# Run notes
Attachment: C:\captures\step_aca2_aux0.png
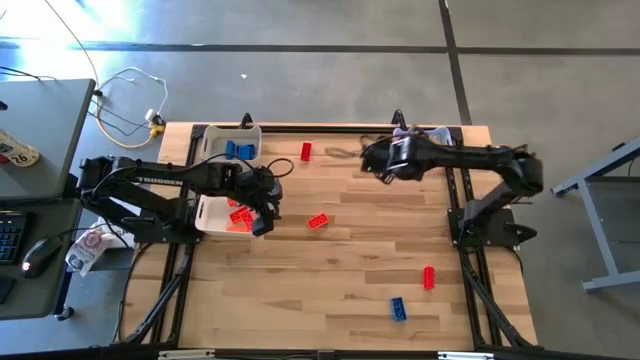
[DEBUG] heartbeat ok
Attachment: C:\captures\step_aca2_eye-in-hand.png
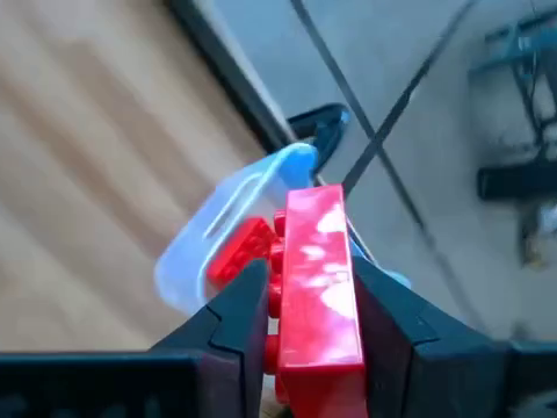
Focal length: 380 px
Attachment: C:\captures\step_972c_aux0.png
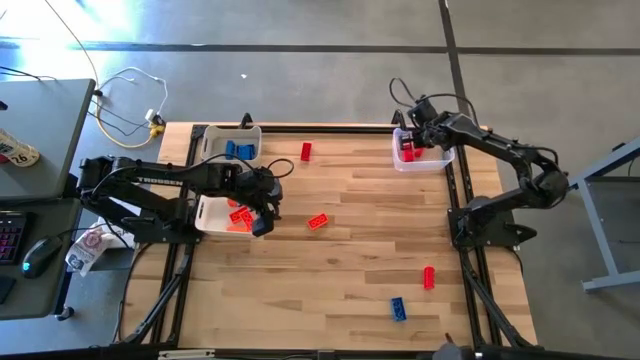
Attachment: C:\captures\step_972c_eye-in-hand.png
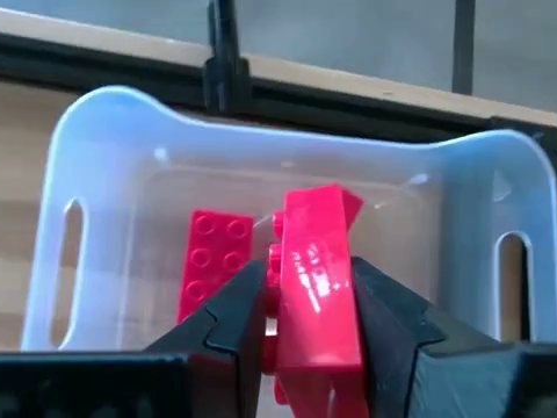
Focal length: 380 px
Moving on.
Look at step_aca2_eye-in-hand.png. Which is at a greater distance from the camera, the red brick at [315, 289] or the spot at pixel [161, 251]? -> The spot at pixel [161, 251].
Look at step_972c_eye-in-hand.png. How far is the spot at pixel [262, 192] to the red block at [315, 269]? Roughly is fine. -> 131 millimetres.
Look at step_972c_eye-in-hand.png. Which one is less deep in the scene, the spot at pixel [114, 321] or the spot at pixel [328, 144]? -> The spot at pixel [328, 144].
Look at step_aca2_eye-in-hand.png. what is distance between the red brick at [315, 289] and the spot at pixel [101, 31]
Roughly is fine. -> 260 millimetres.
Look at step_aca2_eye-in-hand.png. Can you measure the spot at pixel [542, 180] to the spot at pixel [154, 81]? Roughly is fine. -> 3761 millimetres.
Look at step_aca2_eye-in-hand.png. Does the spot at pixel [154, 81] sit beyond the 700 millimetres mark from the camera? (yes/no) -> No.
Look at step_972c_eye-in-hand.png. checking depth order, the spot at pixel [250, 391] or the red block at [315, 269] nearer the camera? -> The spot at pixel [250, 391].
